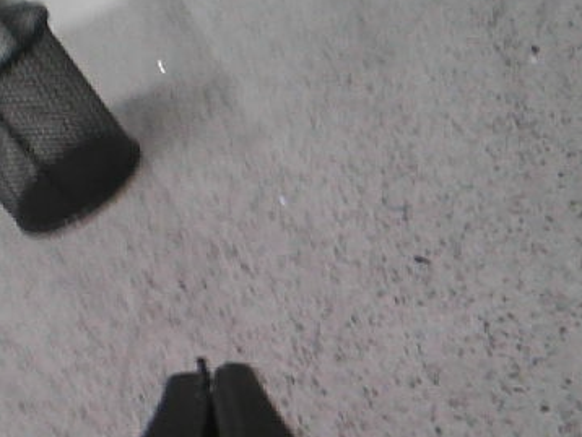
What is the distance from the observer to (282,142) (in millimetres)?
388

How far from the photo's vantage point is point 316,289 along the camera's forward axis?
30.7 cm

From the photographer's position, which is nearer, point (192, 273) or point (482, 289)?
point (482, 289)

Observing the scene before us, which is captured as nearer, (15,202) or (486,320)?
(486,320)

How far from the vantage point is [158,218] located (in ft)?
1.272

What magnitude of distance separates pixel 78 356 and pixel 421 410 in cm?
15.8

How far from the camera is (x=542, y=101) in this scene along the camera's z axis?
1.080 feet

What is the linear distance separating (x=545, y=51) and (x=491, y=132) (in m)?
0.050

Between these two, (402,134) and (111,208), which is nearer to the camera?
(402,134)

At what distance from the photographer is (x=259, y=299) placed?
31.6 centimetres

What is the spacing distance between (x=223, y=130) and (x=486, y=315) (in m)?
0.199

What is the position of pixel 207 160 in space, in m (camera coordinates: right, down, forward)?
(-0.043, -0.030, 0.407)

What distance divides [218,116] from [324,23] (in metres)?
0.083

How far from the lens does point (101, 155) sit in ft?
1.375

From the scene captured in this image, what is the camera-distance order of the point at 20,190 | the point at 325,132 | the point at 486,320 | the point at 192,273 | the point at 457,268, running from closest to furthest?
the point at 486,320, the point at 457,268, the point at 192,273, the point at 325,132, the point at 20,190

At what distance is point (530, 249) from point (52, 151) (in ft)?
0.793

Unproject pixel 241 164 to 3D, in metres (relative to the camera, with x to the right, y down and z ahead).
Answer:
(-0.024, -0.026, 0.390)

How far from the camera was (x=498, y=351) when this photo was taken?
0.837 ft

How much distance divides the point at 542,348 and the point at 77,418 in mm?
176

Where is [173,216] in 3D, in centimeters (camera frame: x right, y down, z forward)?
(-5.7, -0.1, 38.3)

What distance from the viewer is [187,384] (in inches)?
4.16

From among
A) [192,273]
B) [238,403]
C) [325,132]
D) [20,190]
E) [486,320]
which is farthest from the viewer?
[20,190]

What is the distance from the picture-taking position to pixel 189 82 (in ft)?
1.566
